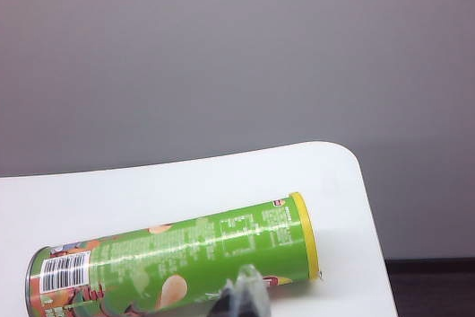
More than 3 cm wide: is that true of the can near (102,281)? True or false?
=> True
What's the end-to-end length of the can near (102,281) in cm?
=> ~20.6 cm
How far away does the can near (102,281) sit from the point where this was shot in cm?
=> ~28.9 cm
